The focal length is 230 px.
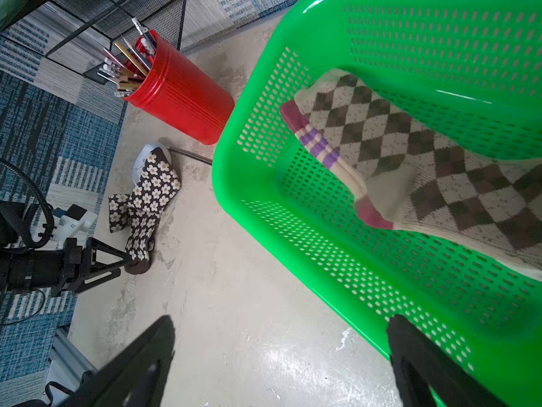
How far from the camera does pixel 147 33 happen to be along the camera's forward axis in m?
0.313

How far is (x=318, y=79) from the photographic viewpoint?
0.982ft

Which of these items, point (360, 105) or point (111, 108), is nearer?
point (360, 105)

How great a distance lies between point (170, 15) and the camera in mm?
472

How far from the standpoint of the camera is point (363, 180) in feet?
0.810

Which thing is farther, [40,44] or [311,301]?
[40,44]

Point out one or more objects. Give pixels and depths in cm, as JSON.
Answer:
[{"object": "green basket", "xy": [226, 169], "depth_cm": 29.3}]

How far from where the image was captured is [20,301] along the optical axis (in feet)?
2.001

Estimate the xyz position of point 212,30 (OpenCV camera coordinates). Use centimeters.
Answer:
(-13.5, -37.8, 53.9)

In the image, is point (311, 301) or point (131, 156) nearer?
point (311, 301)

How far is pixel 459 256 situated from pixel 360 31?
253 millimetres

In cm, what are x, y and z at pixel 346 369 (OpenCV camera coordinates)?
(8.6, 17.5, 25.6)

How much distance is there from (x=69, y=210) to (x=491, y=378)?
2.046ft

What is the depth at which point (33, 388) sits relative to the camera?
0.643 meters

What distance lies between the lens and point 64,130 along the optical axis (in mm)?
649

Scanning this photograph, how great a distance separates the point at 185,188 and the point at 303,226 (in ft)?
0.962

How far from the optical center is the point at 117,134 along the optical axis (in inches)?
29.88

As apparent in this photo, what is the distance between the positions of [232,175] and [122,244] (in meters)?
0.435
